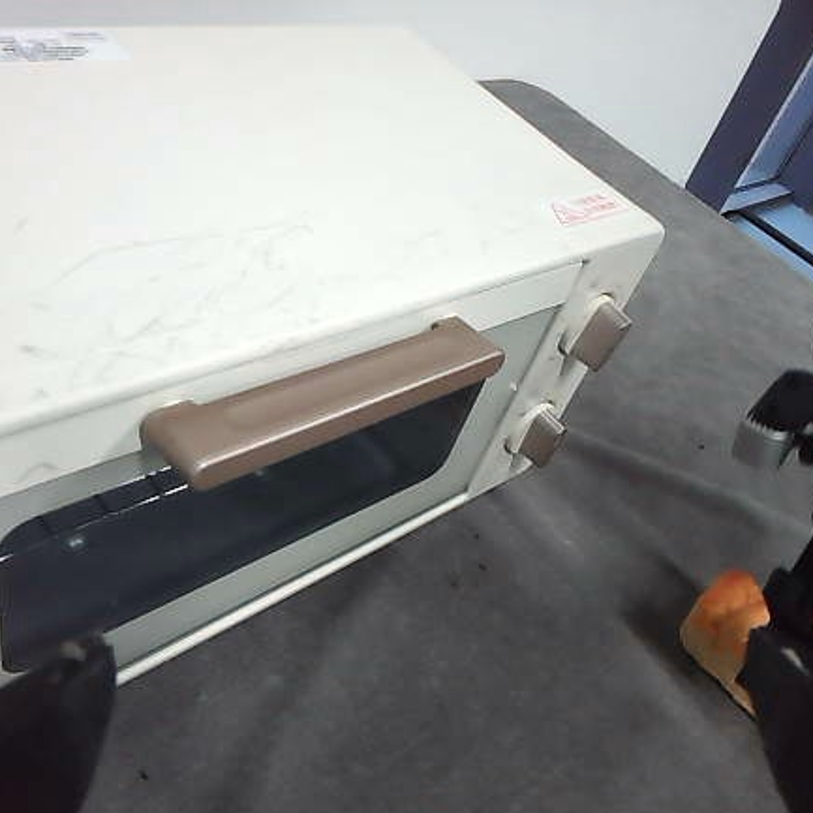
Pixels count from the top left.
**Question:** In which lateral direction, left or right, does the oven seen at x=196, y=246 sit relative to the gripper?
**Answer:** Left

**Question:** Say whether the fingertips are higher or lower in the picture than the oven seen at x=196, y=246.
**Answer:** Lower

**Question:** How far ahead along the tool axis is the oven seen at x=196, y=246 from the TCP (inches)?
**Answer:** 7.4 in

